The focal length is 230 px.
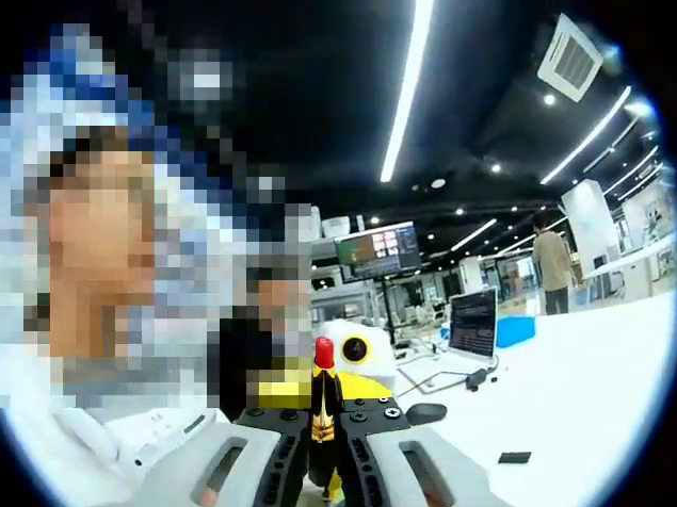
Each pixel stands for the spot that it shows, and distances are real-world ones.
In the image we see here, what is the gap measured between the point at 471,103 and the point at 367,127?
1.30m

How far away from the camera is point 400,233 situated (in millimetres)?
1622

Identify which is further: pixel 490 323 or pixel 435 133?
pixel 435 133

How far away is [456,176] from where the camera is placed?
3118 millimetres

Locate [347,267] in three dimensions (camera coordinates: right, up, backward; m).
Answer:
(0.064, -0.109, -1.696)

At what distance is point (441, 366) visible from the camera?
0.71 m

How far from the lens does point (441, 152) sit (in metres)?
2.64

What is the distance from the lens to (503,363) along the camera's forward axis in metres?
0.53

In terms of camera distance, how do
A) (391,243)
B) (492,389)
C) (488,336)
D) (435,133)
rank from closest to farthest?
1. (492,389)
2. (488,336)
3. (391,243)
4. (435,133)

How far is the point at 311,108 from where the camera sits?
6.236 feet

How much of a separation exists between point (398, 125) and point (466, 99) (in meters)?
0.98

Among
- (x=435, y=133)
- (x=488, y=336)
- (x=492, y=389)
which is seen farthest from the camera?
(x=435, y=133)

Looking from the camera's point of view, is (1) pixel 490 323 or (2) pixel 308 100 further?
(2) pixel 308 100

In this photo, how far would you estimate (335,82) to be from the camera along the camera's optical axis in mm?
1637

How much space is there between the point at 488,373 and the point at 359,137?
2.51m

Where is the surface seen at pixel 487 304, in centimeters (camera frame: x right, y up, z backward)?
(49.9, -16.0, -61.7)

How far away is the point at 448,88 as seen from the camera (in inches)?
65.70

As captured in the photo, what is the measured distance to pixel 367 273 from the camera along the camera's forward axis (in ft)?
5.46

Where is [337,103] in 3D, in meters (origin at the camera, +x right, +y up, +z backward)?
(0.007, 1.493, -1.882)

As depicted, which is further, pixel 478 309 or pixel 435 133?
pixel 435 133

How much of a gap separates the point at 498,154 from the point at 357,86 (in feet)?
7.96

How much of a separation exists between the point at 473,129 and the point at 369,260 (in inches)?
90.43

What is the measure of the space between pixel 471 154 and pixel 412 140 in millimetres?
1056
